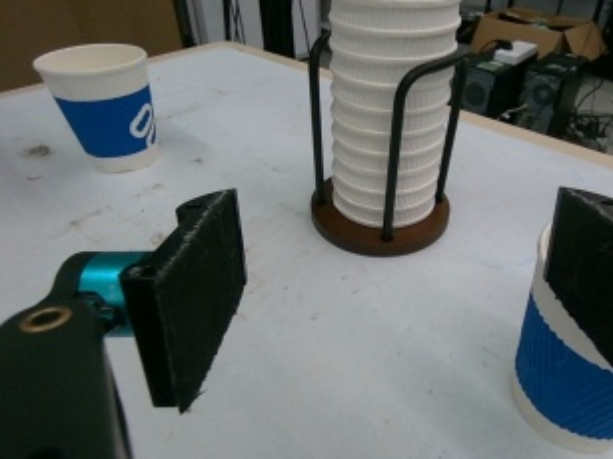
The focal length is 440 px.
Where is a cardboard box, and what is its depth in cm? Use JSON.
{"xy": [560, 34], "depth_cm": 217.4}
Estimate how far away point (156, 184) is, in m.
0.37
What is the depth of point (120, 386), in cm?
22.0
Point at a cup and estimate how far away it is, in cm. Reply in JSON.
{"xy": [94, 76], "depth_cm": 32.8}
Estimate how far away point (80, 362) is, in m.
0.06
